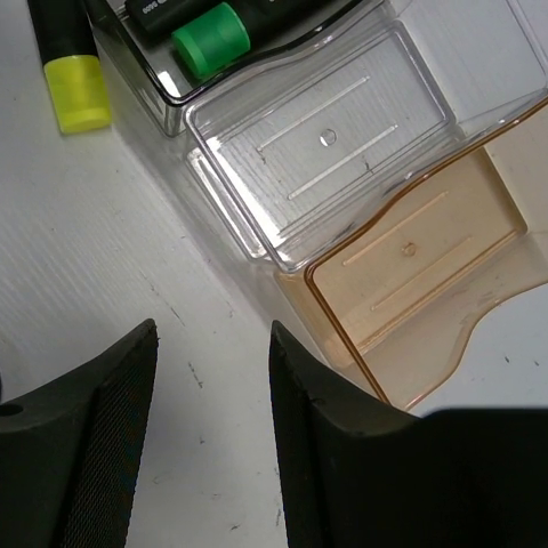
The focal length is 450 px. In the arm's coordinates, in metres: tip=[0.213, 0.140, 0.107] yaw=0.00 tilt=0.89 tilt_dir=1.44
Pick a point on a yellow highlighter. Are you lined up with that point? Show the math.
Yellow highlighter: at (69, 56)
Going straight down, the gripper lands at: (190, 309)
Offset right in the image ≈ -0.062 m
Offset up in the image ≈ 0.124 m
Image right, in the arm's axes = (cos(yaw), sin(yaw)) = (cos(0.00), sin(0.00)) = (1.000, 0.000)
Image up, in the arm's axes = (-sin(yaw), cos(yaw)) = (0.000, 1.000)
Move = offset right × image right + offset up × image up = -0.062 × (1.000, 0.000) + 0.124 × (0.000, 1.000) = (-0.062, 0.124) m
New position = tip + move = (0.213, 0.140) + (-0.062, 0.124) = (0.151, 0.264) m
Length of the move = √((-0.062)² + 0.124²) = 0.139 m
Lined up (within 0.02 m)? 0.139 ≥ 0.02, so no
